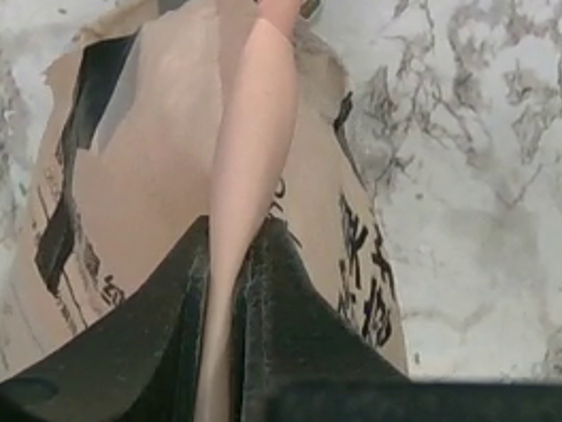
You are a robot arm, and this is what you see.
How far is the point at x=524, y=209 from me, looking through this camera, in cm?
47.1 centimetres.
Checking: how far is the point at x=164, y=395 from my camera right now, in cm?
7.4 centimetres.
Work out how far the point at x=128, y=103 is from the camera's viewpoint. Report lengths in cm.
18.6 centimetres.
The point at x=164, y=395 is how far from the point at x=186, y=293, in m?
0.032 metres.
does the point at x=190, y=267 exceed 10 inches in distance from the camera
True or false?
False.
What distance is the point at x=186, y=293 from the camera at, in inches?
4.2 inches.
